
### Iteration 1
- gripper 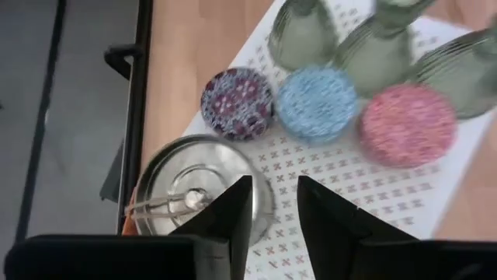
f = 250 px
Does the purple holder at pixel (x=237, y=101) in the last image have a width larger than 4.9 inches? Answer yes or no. No.

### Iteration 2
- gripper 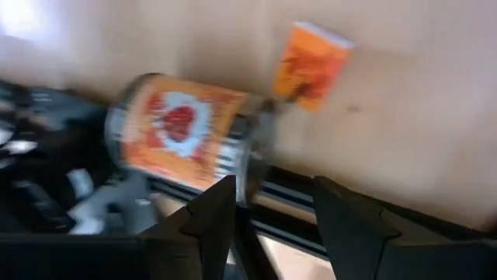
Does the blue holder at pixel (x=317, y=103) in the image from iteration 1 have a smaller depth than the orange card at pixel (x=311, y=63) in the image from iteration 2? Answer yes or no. No.
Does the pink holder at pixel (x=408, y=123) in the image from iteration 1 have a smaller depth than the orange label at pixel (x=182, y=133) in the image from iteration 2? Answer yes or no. No.
